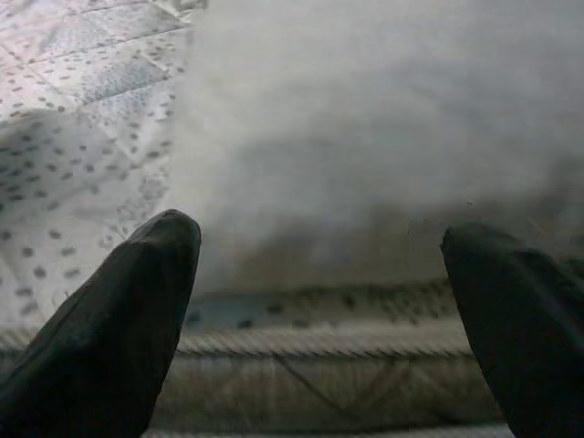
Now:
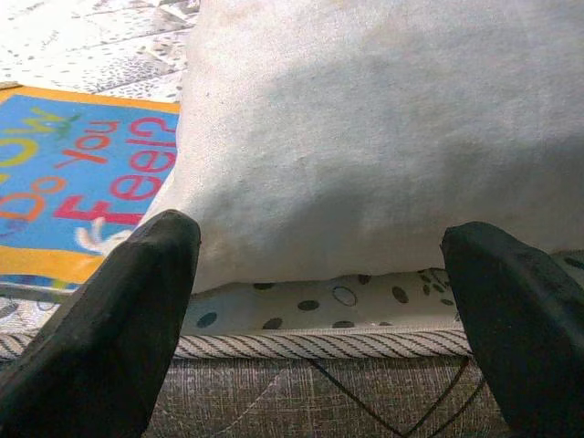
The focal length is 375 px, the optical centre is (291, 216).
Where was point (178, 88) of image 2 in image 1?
[170, 96]
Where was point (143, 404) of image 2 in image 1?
on the gripper
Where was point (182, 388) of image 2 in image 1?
[173, 375]
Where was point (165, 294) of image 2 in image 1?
on the gripper
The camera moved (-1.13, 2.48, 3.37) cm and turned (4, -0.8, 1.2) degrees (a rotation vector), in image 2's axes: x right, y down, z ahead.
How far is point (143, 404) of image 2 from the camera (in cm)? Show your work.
Match in image 1: it moves with the camera, so can't triangulate
Estimated depth ≈ 7.0 cm
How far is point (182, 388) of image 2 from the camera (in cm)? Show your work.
Match in image 1: (173, 375)
Lens distortion: small
With the camera's turn undone = (173, 375) rotated by (-4, 0.8, -1.2) degrees = (179, 409)
Shift in y = 409 - 388 = 21 px
Pixels from centre = 409 - 216 = 193 px
Depth = (focal length · move down - pixels from centre · move ahead) / shift = (375 · 2.48 - 193 · 3.37) / 21 = (930 - 650.41) / 21 = 279.59 / 21 = 13.3 cm
